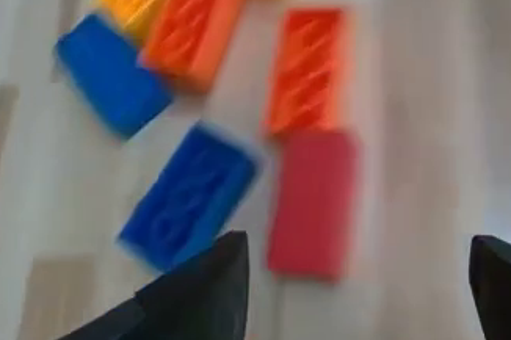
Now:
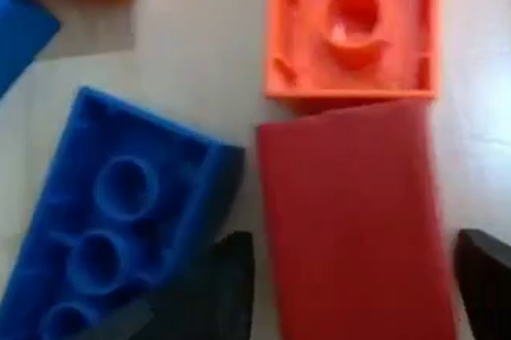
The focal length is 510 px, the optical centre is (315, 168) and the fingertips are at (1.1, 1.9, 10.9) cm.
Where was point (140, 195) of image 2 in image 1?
[208, 173]
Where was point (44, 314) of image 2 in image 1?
[154, 219]
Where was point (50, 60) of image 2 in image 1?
[164, 117]
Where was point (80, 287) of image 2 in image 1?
[173, 208]
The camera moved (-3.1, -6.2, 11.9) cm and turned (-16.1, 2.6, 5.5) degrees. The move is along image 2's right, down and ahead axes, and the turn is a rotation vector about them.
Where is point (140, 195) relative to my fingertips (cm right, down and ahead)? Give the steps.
Match in image 1: (208, 173)
Lens distortion: small
Without the rotation = (208, 173) rotated by (16.1, -2.6, -5.5) degrees = (173, 38)
Disparity in y = 38 - 195 = -157 px
Pixels from centre = 38 - 168 = -130 px
Depth = (focal length * move down - pixels from centre * move ahead) / disparity = (510 * (-6.2) - (-130) * 11.9) / (-157) = (-3162 - (-1547)) / (-157) = -1615 / (-157) = 10.3 cm
Right of the camera = (x - centre x) * depth / focal length = (140 - 315) * 10.3 / 510 = -3.5 cm
Down from the camera = (y - centre y) * depth / focal length = (195 - 168) * 10.3 / 510 = 0.5 cm
Offset = (right, down, depth) - fingertips = (-3.5, 0.5, 10.3) - (1.1, 1.9, 10.9) = (-4.6, -1.4, -0.6) cm
Between the fingers? maybe
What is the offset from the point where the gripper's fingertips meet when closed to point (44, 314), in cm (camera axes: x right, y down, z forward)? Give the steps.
Match in image 1: (154, 219)
Lens distortion: small
Without the rotation = (154, 219) rotated by (16.1, -2.6, -5.5) degrees = (126, 91)
Disparity in y = 91 - 314 = -223 px
Pixels from centre = 91 - 168 = -77 px
Depth = (focal length * move down - pixels from centre * move ahead) / disparity = (510 * (-6.2) - (-77) * 11.9) / (-223) = (-3162 - (-916.3)) / (-223) = -2245.7 / (-223) = 10.1 cm
Right of the camera = (x - centre x) * depth / focal length = (44 - 315) * 10.1 / 510 = -5.4 cm
Down from the camera = (y - centre y) * depth / focal length = (314 - 168) * 10.1 / 510 = 2.9 cm
Offset = (right, down, depth) - fingertips = (-5.4, 2.9, 10.1) - (1.1, 1.9, 10.9) = (-6.5, 1.0, -0.8) cm
Between the fingers? no
